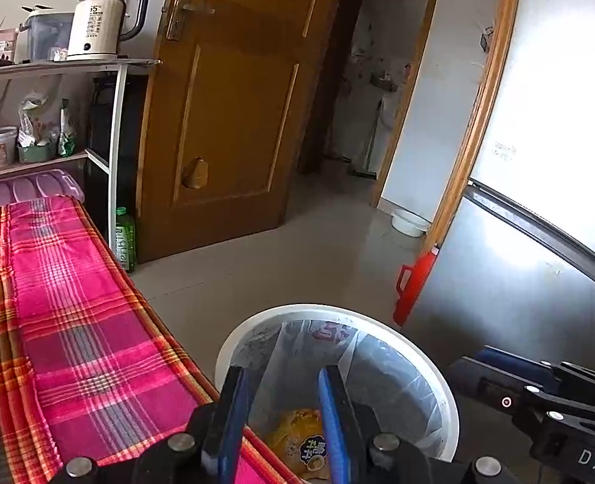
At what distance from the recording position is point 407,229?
2.271 m

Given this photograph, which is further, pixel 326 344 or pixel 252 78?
pixel 252 78

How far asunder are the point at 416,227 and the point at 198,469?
2334mm

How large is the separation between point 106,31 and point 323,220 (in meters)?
1.595

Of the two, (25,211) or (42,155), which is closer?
(25,211)

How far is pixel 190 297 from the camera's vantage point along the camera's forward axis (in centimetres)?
110.3

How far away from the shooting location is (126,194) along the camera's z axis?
1095 millimetres

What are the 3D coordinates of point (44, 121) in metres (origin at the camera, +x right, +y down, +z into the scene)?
(-0.811, -0.431, 0.847)

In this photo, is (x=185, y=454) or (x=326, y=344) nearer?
(x=185, y=454)

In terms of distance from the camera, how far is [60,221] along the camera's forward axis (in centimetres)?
34.8

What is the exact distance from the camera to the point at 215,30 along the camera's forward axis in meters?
0.976

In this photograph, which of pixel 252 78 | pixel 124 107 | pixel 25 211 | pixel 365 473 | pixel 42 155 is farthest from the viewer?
pixel 252 78

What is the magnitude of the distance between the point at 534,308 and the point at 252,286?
3.107 feet

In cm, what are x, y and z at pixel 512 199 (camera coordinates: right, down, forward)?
(41.1, -9.5, 56.3)

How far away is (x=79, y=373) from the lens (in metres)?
0.182

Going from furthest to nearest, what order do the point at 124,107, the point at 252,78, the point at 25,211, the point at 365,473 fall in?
the point at 252,78 > the point at 124,107 > the point at 25,211 > the point at 365,473

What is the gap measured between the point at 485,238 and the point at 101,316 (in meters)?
0.648

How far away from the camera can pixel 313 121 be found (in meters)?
2.805

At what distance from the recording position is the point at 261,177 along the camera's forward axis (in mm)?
1502

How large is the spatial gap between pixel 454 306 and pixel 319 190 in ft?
6.696

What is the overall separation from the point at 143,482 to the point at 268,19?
139.1cm

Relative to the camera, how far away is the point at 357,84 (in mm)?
3168

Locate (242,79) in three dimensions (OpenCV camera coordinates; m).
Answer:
(-0.194, -0.614, 1.171)
